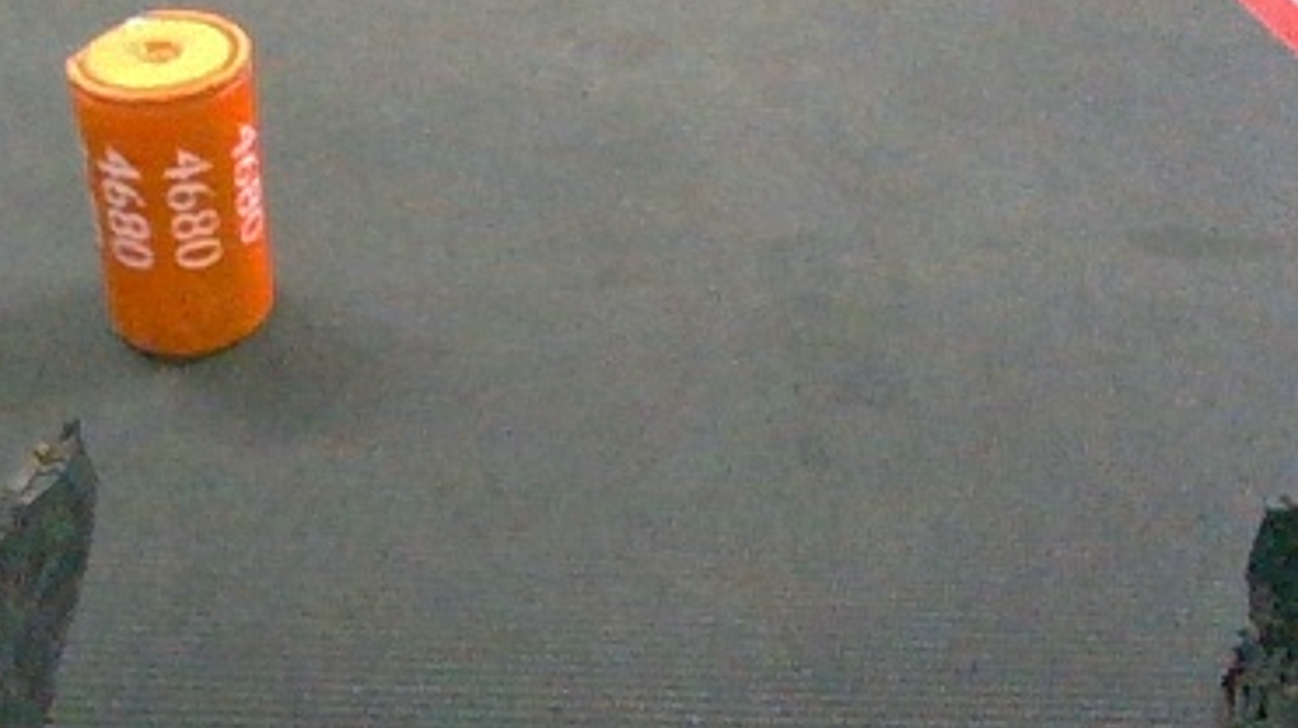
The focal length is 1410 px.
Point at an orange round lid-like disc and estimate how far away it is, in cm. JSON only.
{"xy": [166, 54], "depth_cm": 34.5}
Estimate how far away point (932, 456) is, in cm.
34.6
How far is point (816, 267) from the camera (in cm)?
41.5
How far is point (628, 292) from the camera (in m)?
0.40
